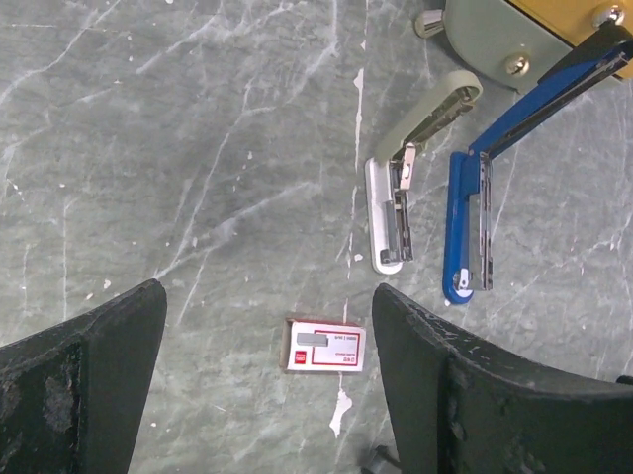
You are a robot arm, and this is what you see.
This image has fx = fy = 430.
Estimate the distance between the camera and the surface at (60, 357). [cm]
Along the camera's viewing axis, the surface at (60, 357) is 7.7 cm out.
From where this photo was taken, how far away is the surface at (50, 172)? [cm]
From where the picture was taken, the surface at (50, 172) is about 26.7 cm away.
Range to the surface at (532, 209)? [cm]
From where the picture was taken, the surface at (532, 209) is about 50.6 cm away.
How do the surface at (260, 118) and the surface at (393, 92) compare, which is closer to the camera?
Between the surface at (260, 118) and the surface at (393, 92), the one more in the foreground is the surface at (260, 118).
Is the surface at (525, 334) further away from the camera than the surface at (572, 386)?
Yes
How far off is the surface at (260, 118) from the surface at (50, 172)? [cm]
The distance of the surface at (50, 172) from the surface at (260, 118) is about 16.1 cm.
